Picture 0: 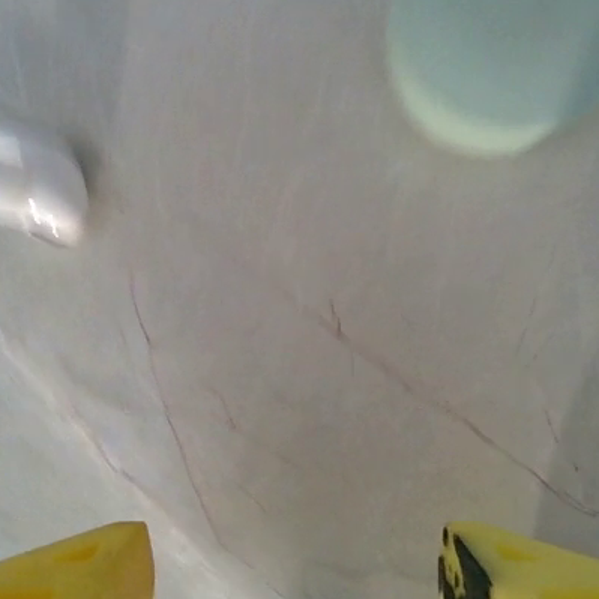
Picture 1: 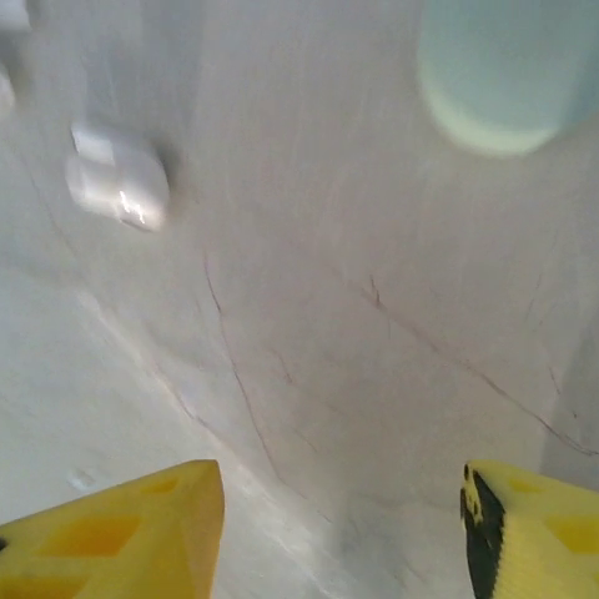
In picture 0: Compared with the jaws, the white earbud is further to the left in the image.
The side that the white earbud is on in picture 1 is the left.
